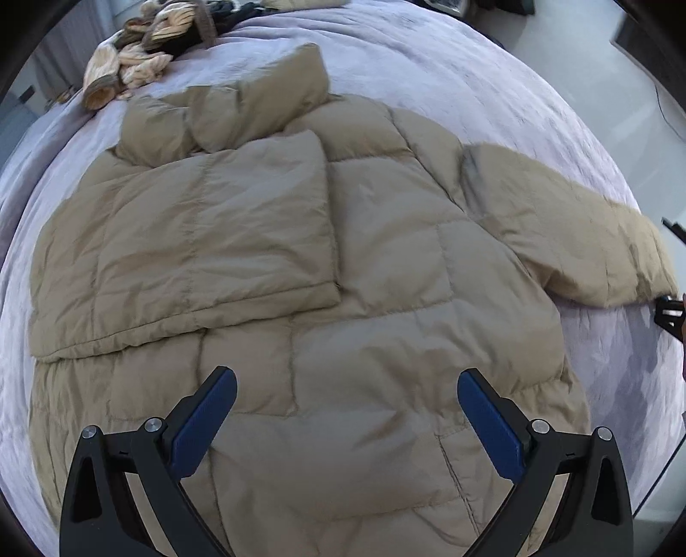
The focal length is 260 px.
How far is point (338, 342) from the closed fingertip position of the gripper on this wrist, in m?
0.027

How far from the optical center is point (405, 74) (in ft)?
0.906

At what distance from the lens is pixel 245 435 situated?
0.435ft

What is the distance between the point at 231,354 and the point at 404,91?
339 mm

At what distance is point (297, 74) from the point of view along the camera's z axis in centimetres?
17.6

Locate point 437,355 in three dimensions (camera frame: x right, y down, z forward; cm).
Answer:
(5.6, 3.6, 14.8)

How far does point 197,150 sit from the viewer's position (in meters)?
0.188

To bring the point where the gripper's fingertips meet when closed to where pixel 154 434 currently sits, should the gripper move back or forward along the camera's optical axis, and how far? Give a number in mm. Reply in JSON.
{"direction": "back", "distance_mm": 75}

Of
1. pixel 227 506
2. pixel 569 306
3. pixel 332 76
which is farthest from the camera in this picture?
pixel 332 76

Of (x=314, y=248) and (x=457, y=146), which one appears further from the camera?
(x=457, y=146)

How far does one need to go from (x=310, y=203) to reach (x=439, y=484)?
193 millimetres

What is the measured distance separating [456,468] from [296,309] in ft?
0.461

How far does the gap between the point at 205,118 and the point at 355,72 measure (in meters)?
0.223

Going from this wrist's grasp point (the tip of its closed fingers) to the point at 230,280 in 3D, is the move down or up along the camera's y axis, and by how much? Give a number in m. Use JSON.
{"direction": "up", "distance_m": 0.043}

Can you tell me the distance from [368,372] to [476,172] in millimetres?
195

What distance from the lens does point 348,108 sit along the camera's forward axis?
212 mm

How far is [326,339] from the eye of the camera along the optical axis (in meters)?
0.158

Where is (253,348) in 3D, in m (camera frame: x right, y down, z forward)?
(-0.054, 0.032, 0.151)

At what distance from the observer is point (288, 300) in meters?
0.152

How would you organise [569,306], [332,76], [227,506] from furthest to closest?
[332,76] → [569,306] → [227,506]

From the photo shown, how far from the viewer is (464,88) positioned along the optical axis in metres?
0.276

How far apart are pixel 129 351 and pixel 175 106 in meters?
0.228

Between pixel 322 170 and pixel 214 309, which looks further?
pixel 322 170

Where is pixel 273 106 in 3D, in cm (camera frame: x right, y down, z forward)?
(-6.1, -16.2, 18.2)

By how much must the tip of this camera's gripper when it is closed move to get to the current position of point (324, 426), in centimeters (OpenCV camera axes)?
(-1.1, 4.0, 0.8)

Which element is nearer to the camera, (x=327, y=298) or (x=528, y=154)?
(x=327, y=298)

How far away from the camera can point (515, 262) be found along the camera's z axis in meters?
0.170
